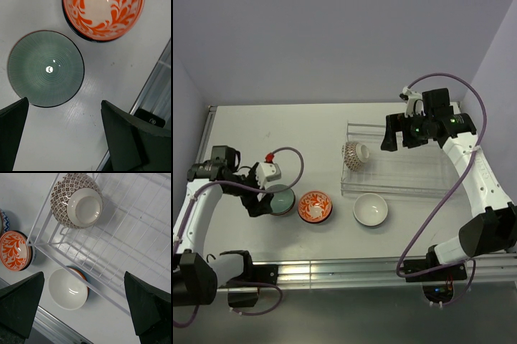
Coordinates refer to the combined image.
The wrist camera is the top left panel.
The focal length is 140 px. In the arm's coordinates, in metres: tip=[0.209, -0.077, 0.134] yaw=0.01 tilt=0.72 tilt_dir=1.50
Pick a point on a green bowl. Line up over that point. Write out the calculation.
Green bowl: pixel (45, 68)
Spot straight below the gripper: (63, 89)
Error right in the picture ≈ -0.029 m
Error up in the picture ≈ 0.032 m
Picture right, in the arm's axes = (cos(yaw), sin(yaw)) = (cos(0.01), sin(0.01)) = (1.000, 0.010)
Picture up, in the arm's axes = (-sin(yaw), cos(yaw)) = (-0.010, 1.000)
Move = error right * picture right + error up * picture up = -0.029 * (1.000, 0.010) + 0.032 * (-0.010, 1.000) = (-0.029, 0.032) m
Goal = tip + move = (0.209, -0.077) + (-0.029, 0.032) = (0.180, -0.045) m
Distance to move = sqrt((-0.029)^2 + 0.032^2) = 0.043 m
Lined up to begin with (within 0.02 m)? 0.043 >= 0.02, so no
